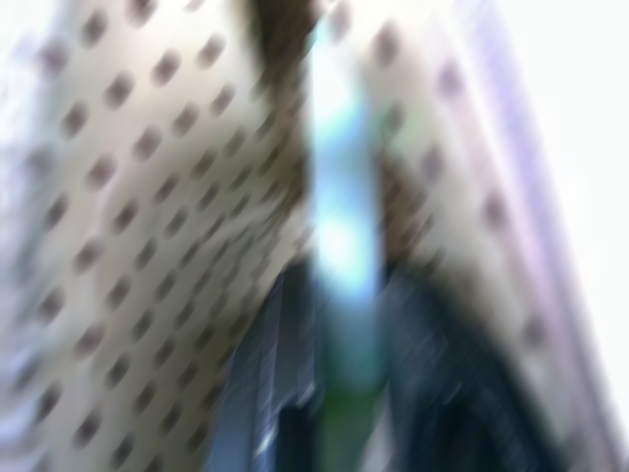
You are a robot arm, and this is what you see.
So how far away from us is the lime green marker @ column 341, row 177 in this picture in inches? 3.3 in
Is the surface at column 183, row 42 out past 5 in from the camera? no
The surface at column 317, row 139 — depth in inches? 3.3 in
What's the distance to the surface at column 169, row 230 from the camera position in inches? 3.1 in
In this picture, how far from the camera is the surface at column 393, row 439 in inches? 2.8 in
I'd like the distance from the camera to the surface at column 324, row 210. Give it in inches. 3.3 in
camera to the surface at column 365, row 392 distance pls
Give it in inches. 3.3 in
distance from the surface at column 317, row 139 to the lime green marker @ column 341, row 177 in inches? 0.4 in
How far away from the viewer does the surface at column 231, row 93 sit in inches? 3.2 in
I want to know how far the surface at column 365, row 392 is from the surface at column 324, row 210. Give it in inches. 1.6 in
